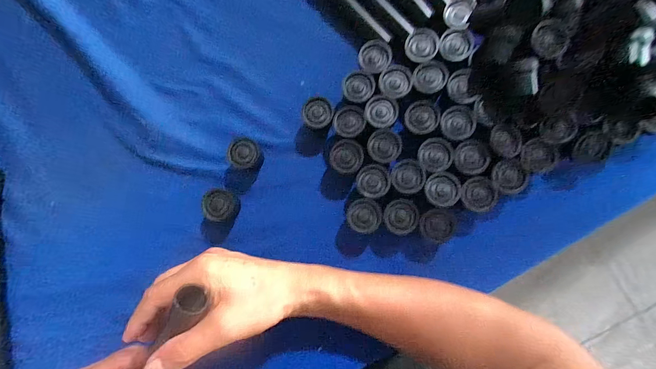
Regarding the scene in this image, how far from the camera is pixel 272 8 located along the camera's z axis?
36.9 cm

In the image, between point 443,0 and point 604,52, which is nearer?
point 604,52

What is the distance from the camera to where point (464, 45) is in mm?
317

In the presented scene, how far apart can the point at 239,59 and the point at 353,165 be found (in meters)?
0.199

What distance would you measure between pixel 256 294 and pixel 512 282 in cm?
109.3

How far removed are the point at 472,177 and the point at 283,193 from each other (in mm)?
208

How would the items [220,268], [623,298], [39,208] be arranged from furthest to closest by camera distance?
[623,298], [39,208], [220,268]

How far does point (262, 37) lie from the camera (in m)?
0.370

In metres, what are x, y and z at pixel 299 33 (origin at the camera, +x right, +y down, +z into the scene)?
(-0.034, -0.184, 0.363)

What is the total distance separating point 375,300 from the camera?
0.261 meters

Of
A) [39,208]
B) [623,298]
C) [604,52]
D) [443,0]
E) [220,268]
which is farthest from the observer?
[623,298]

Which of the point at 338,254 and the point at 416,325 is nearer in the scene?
the point at 416,325

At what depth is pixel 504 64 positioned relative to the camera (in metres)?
0.288

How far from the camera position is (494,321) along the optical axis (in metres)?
0.256

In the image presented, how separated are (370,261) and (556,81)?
9.97 inches

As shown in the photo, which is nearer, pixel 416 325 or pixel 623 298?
pixel 416 325

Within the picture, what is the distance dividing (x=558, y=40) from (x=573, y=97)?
0.056 meters

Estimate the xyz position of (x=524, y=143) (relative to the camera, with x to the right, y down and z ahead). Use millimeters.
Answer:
(199, -42, 302)

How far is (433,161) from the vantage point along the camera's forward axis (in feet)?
1.014

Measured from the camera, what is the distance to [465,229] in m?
0.306

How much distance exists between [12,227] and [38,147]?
0.333 ft

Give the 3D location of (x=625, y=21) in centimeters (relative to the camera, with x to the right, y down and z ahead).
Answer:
(26.4, -14.5, 26.4)

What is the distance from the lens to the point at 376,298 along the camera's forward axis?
0.856ft
